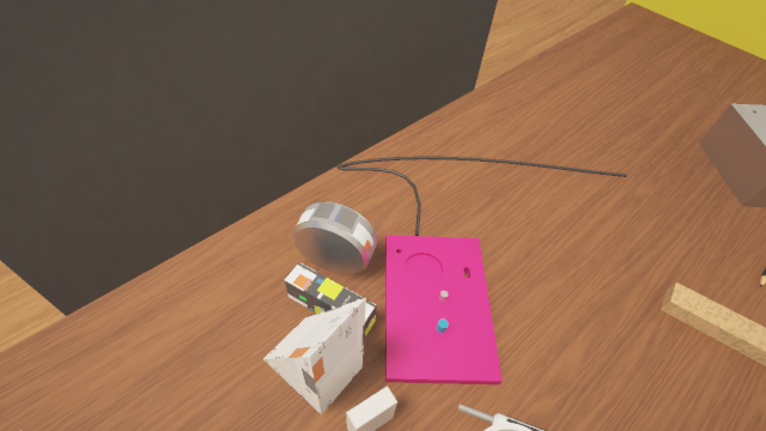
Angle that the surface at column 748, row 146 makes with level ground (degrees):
90
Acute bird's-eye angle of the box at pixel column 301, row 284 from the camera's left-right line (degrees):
30
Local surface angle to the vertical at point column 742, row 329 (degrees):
90
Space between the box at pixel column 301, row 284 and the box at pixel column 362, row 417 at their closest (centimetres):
6.3
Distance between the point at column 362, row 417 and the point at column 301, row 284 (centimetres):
14.1
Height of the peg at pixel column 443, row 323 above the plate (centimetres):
1.2
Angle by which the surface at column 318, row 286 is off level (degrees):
0
